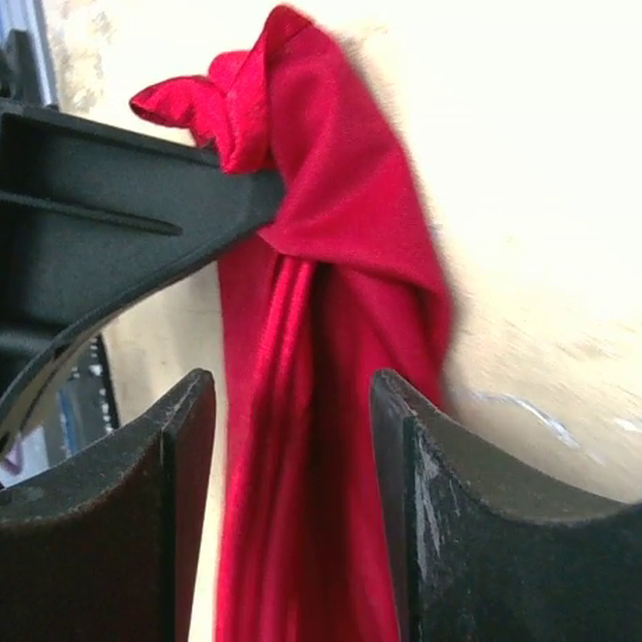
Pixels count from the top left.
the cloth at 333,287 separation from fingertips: 33 millimeters
